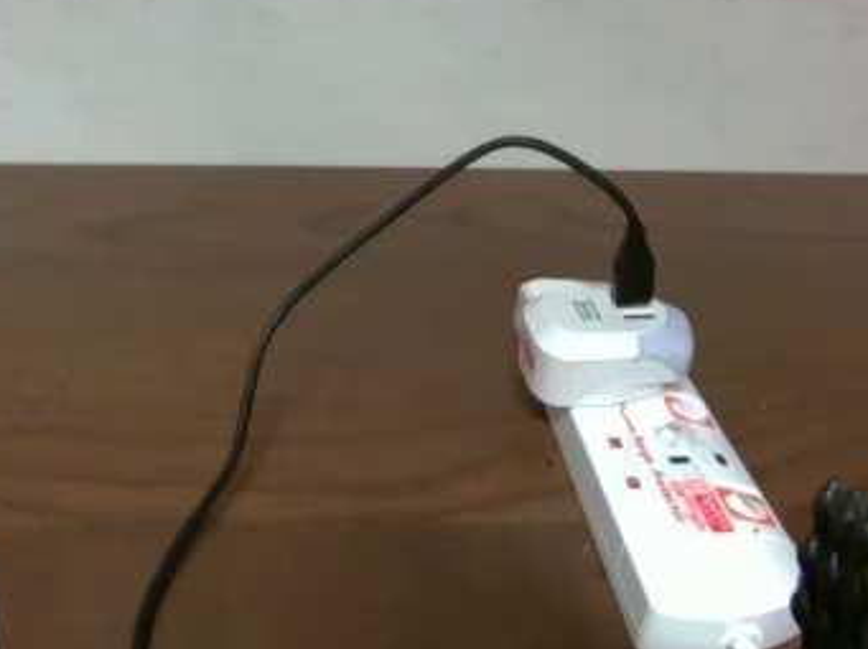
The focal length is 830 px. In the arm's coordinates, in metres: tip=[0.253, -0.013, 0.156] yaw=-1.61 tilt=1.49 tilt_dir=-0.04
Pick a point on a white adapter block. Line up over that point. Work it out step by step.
White adapter block: pixel (698, 551)
Where the gripper would land: below the image
Error right in the image ~ 0.116 m
Error up in the image ~ 0.138 m
Image right, in the arm's axes = (cos(yaw), sin(yaw)) = (cos(-1.61), sin(-1.61)) = (-0.039, -0.999)
Image up, in the arm's axes = (-sin(yaw), cos(yaw)) = (0.999, -0.039)
Move = error right * image right + error up * image up = 0.116 * (-0.039, -0.999) + 0.138 * (0.999, -0.039) = (0.133, -0.121) m
Goal = tip + move = (0.253, -0.013) + (0.133, -0.121) = (0.386, -0.134) m
Length of the move = sqrt(0.133**2 + (-0.121)**2) = 0.180 m
Lined up before moving (within 0.02 m)? 0.180 >= 0.02, so no
